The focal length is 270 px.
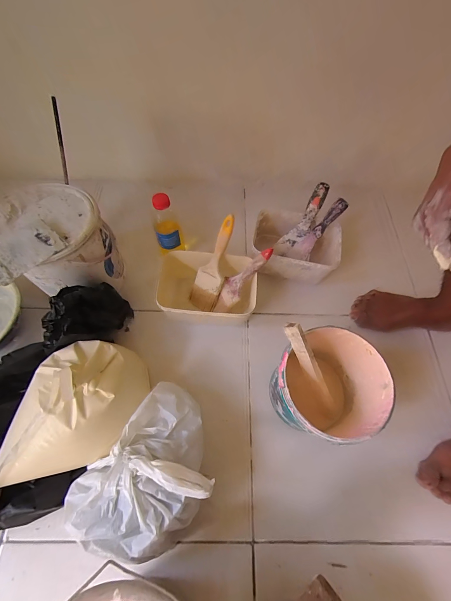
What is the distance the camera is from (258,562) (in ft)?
1.404

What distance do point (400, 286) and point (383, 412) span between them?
15.49 inches

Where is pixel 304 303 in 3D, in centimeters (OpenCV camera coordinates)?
(18.1, 0.8, 62.2)

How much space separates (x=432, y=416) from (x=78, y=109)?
0.895 m

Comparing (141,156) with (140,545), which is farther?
(141,156)

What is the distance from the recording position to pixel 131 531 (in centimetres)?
35.6

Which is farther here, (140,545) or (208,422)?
(208,422)

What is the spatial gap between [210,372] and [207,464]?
0.168m

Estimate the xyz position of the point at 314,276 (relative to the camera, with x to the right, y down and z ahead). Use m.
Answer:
(0.207, -0.056, 0.628)

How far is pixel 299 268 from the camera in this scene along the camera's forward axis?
0.595 metres

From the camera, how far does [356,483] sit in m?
0.489

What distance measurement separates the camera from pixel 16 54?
0.388 meters

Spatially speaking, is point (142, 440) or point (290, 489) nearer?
point (142, 440)

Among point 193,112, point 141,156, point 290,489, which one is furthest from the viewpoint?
point 141,156

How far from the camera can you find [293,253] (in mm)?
637

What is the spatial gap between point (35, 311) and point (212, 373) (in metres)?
0.421

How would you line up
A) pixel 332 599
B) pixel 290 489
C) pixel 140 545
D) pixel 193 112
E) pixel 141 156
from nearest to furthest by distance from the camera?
pixel 332 599, pixel 140 545, pixel 290 489, pixel 193 112, pixel 141 156

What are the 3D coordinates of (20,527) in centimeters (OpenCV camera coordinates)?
(-33.4, 37.2, 44.0)

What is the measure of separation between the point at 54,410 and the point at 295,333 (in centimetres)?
38.3

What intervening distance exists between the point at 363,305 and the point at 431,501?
0.369 meters

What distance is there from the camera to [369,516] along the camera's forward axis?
1.520 ft

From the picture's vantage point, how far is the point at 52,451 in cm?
42.6

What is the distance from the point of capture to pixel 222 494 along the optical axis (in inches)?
18.49
